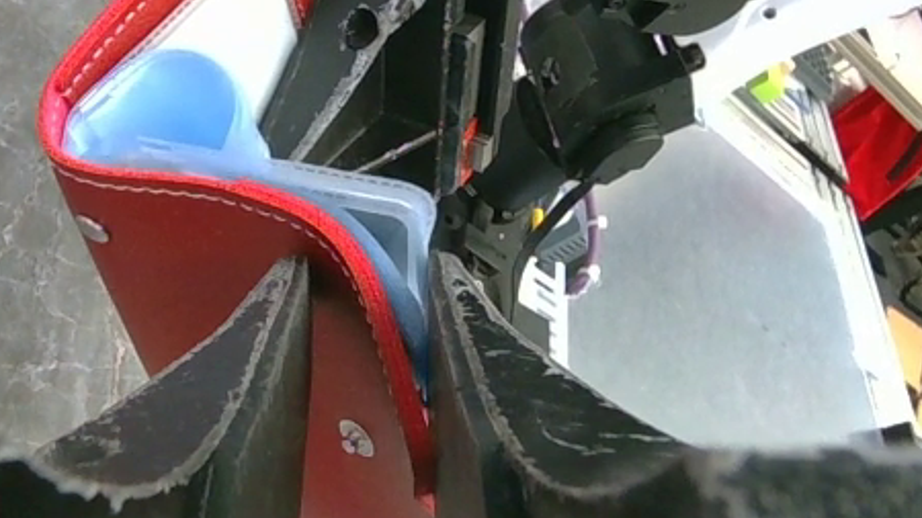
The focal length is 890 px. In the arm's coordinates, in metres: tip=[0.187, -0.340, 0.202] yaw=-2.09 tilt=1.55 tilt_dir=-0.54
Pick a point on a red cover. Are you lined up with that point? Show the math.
Red cover: pixel (197, 232)
Going straight down, the gripper lands at: (365, 272)
Gap right in the image ≈ -0.026 m
Gap up in the image ≈ 0.005 m
Image right, in the arm's axes = (cos(yaw), sin(yaw)) = (cos(-2.09), sin(-2.09)) = (-0.496, -0.868)
Image up, in the arm's axes = (-sin(yaw), cos(yaw)) = (0.868, -0.496)
Move = gap right * image right + gap up * image up = -0.026 * (-0.496, -0.868) + 0.005 * (0.868, -0.496) = (0.017, 0.020) m
New position = tip + move = (0.187, -0.340) + (0.017, 0.020) = (0.204, -0.320) m
Length of the move = sqrt(0.017^2 + 0.020^2) = 0.026 m
Lined up (within 0.02 m)? 0.026 >= 0.02, so no
